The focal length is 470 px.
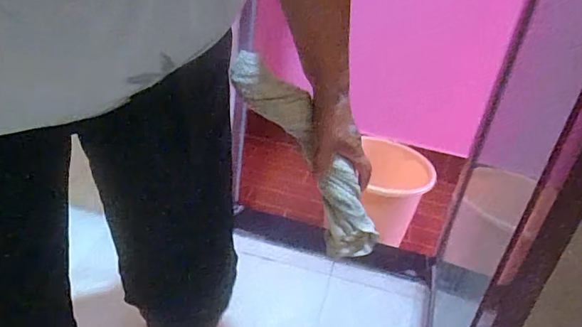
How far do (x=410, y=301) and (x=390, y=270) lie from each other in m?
0.113

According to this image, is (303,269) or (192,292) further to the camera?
(303,269)

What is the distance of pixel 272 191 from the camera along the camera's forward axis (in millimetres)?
1677

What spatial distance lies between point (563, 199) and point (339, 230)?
0.856 feet

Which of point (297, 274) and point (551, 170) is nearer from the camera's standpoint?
point (551, 170)

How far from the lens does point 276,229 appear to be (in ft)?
5.322

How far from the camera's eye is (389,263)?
1.278 m

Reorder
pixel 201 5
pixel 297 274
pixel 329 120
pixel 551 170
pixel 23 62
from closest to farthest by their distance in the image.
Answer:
pixel 23 62, pixel 201 5, pixel 551 170, pixel 329 120, pixel 297 274

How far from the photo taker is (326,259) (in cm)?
123.4

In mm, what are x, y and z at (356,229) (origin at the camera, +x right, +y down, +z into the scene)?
(85, 87, 612)

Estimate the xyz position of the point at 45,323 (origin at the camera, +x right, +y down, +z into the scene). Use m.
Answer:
(-0.261, 0.170, 0.500)

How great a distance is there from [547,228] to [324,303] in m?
0.745

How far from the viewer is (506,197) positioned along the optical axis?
3.688ft

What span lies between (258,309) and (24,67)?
3.032ft

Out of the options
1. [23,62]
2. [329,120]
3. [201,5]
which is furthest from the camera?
[329,120]

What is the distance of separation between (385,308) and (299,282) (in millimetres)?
219

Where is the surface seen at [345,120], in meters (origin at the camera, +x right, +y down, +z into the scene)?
(0.065, -0.052, 0.563)

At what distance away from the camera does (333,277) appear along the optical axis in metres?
1.204

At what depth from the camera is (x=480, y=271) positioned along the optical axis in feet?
3.720

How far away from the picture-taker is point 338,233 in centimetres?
61.6

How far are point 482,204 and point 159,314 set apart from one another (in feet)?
2.906

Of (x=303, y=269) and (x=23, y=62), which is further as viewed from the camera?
(x=303, y=269)

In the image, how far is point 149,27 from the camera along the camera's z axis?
0.832 ft
